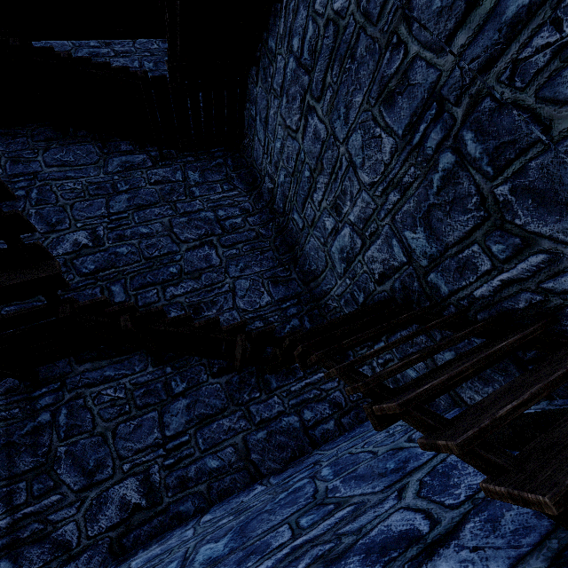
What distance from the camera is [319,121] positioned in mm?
4520

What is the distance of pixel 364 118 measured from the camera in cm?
364

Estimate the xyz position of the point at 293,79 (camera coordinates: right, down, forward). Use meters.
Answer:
(0.16, -3.48, 4.83)

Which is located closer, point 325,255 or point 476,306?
point 476,306

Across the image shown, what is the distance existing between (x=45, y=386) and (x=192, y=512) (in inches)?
129

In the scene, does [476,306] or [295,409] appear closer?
[476,306]

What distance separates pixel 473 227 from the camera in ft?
9.09

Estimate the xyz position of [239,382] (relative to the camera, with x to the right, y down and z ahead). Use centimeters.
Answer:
(-86, 191, 548)

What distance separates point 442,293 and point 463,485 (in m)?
1.99

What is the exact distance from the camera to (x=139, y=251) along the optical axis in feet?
20.9

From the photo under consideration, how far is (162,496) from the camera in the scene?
4531mm

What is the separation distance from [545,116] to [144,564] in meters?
5.90

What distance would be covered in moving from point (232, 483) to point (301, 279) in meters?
4.13

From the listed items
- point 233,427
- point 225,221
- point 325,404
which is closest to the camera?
point 233,427

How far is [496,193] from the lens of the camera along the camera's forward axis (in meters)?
2.49

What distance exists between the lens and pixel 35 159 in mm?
6988

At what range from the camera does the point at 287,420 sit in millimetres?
5332

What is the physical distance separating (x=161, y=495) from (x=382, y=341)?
14.3 ft

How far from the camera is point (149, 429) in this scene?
4902 millimetres

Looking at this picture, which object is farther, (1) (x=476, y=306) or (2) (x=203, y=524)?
(2) (x=203, y=524)

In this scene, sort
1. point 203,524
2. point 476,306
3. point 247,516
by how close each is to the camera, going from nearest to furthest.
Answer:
point 476,306, point 247,516, point 203,524

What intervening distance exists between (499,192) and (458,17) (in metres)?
1.48

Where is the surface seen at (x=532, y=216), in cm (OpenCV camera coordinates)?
(201, -55, 231)
